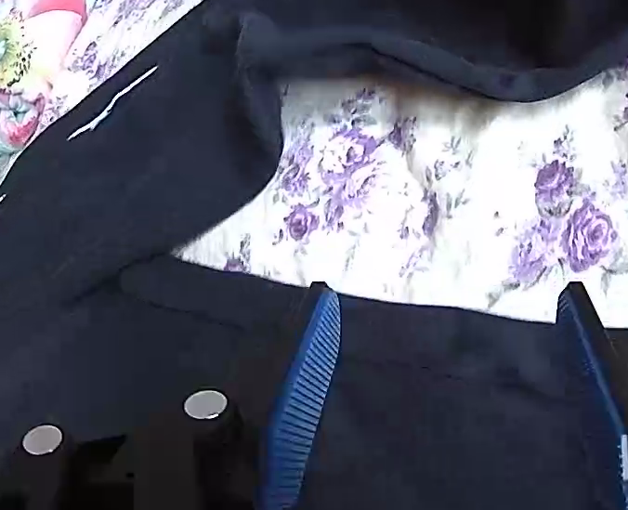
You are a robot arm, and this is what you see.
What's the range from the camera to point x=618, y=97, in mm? Approx. 175 millimeters.
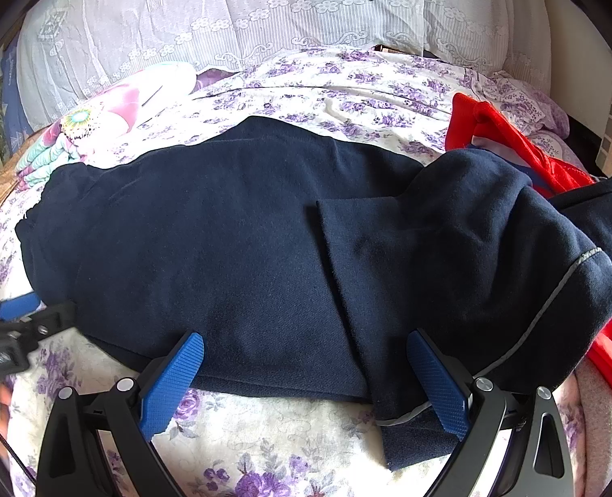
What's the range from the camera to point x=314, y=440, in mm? Approx. 80 millimeters.
